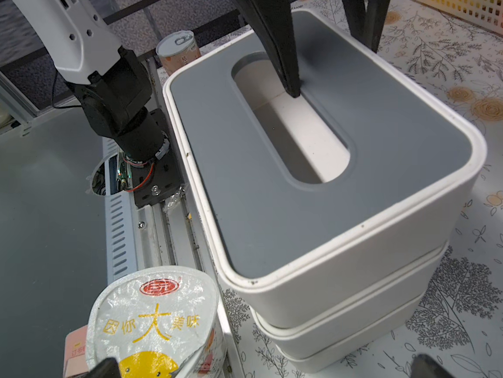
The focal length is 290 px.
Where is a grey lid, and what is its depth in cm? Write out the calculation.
Position in the image: (178, 40)
Endpoints: (157, 53), (193, 33)
Span in the image = sqrt((193 - 157)**2 + (53 - 33)**2) = 41 px
True span ~ 7.5 cm
Depth = focal length * true span / span in the image = 290 * 7.5 / 41 = 53.0 cm
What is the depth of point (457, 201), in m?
0.119
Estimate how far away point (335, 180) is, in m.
0.128
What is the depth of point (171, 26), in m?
0.657
